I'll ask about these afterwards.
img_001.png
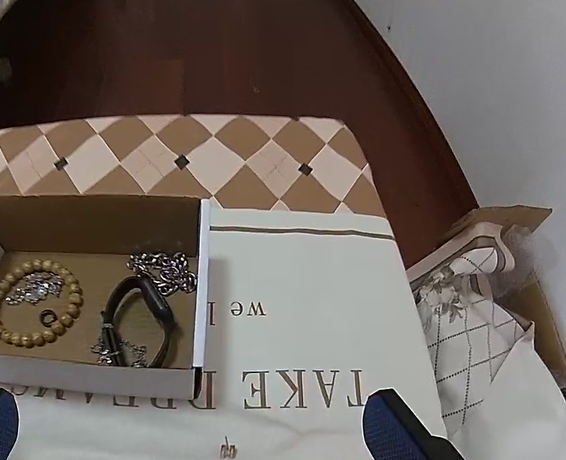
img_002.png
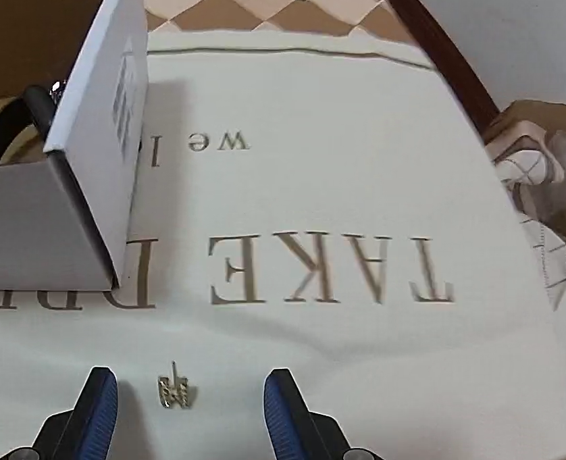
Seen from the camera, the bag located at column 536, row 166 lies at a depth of 50 centimetres.
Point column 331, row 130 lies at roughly 19 centimetres from the camera.
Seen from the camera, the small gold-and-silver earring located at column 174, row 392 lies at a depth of 12 centimetres.
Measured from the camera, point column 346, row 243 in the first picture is 37 centimetres away.
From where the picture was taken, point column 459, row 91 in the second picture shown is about 100 centimetres away.
